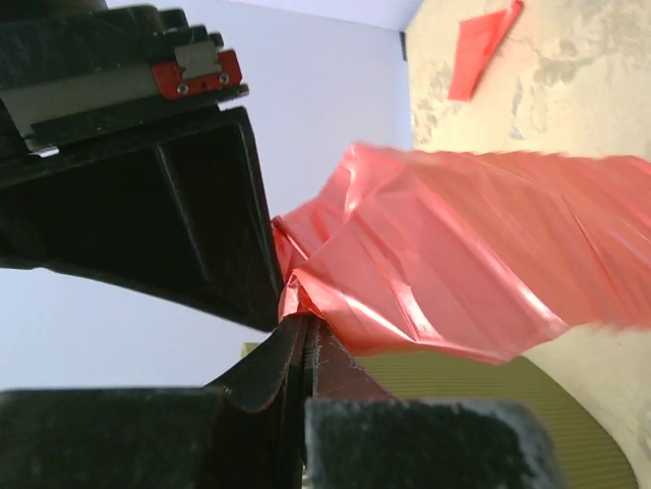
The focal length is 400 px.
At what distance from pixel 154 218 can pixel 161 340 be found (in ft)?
1.77

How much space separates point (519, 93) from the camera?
45.0 cm

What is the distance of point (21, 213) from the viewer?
9.1 cm

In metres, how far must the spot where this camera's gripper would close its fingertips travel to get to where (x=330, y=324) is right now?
0.02

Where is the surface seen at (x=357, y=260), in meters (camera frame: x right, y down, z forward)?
(0.009, 0.004, 0.136)

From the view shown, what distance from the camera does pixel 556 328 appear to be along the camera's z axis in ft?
0.49

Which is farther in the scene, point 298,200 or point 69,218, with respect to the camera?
point 298,200

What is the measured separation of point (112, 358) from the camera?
0.57m

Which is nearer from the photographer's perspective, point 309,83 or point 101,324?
point 101,324

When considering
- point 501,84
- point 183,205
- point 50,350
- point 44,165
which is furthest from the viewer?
point 50,350

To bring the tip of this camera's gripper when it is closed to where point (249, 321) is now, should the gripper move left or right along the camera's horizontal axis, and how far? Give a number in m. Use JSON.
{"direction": "left", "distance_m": 0.021}

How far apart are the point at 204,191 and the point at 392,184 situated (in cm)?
7.0

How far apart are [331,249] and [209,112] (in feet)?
0.19

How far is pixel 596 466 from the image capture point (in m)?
0.31

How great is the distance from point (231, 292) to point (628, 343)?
1.122 feet

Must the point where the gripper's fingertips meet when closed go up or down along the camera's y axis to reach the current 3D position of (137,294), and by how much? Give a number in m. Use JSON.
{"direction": "down", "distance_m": 0.046}

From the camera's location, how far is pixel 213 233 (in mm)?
120

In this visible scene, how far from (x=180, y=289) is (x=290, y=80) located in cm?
66.4

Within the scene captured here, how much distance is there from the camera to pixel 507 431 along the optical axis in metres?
0.03

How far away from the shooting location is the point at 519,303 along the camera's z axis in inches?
5.79

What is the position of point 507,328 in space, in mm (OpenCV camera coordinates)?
(64, 29, 144)

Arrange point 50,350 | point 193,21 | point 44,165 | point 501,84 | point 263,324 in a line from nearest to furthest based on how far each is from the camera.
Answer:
point 44,165
point 263,324
point 501,84
point 50,350
point 193,21

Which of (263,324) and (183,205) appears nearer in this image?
(183,205)

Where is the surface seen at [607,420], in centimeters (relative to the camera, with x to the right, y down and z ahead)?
(23.8, 14.8, 33.8)

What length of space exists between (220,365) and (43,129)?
57.3cm

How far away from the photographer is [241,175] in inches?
4.56

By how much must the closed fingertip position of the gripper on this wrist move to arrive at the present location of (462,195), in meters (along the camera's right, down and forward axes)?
(0.060, -0.045, 0.009)
